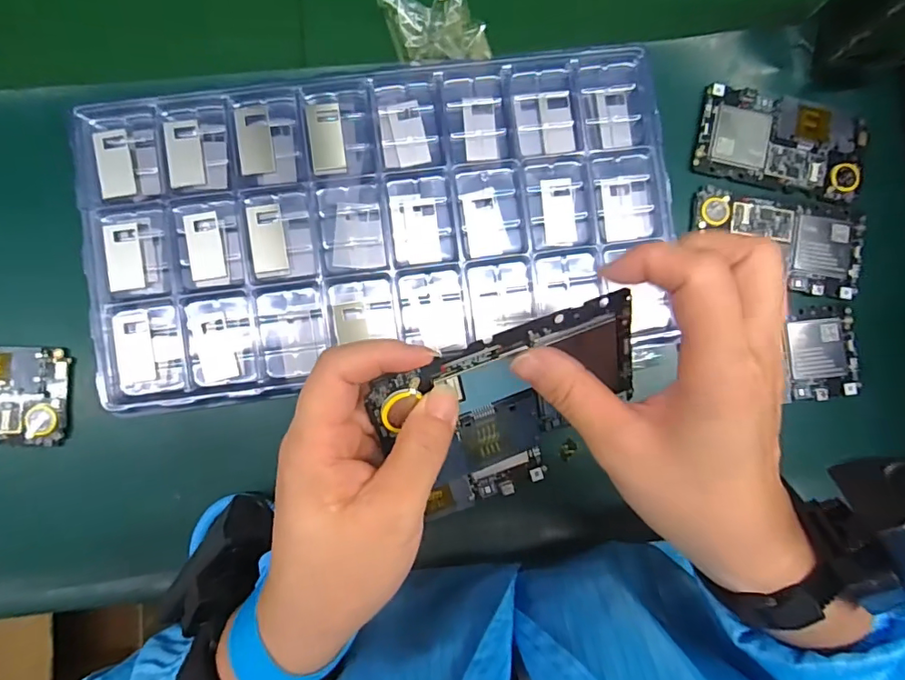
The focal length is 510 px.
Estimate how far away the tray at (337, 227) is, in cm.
34.5
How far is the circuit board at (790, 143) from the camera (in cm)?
37.7
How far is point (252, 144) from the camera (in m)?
0.339
